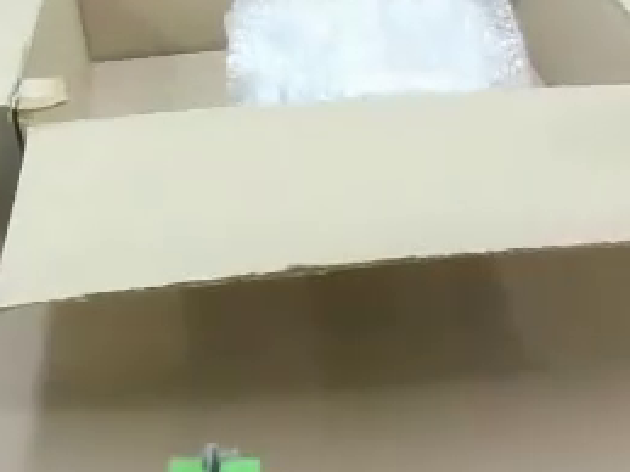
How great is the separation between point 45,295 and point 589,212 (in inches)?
8.76

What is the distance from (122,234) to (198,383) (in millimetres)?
102

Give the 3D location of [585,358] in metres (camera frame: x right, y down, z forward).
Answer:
(0.140, 0.061, 0.429)

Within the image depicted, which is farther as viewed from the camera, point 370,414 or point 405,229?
point 370,414

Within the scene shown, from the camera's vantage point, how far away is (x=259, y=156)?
15.19 inches

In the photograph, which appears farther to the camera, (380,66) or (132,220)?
(380,66)

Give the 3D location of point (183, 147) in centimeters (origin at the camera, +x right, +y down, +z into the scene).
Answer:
(-6.0, -4.1, 39.4)

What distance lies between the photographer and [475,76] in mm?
511

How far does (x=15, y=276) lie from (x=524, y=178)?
21.7cm

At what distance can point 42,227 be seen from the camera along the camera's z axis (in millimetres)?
349

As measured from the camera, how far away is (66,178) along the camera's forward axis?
37.5cm

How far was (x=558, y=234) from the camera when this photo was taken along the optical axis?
340mm

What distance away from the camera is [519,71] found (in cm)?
51.9

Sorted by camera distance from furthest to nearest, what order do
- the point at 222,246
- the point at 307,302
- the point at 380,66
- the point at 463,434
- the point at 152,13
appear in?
the point at 152,13 → the point at 380,66 → the point at 307,302 → the point at 463,434 → the point at 222,246

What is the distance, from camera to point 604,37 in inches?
20.83

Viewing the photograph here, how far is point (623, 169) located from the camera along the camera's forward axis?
14.95 inches

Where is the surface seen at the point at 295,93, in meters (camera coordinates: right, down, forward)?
(-0.010, -0.082, 0.499)

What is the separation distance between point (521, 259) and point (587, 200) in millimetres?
130

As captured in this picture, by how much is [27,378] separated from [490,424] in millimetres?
227

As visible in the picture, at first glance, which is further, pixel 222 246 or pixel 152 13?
pixel 152 13

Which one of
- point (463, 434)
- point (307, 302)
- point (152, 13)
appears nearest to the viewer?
point (463, 434)

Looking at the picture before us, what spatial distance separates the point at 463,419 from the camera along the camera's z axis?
1.309ft
